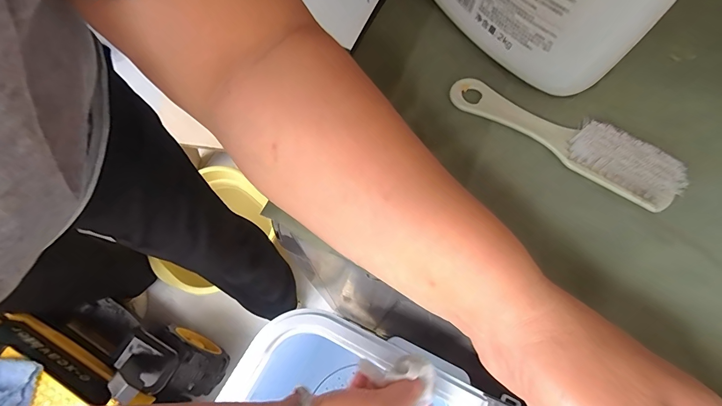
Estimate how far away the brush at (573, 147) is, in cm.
24.7
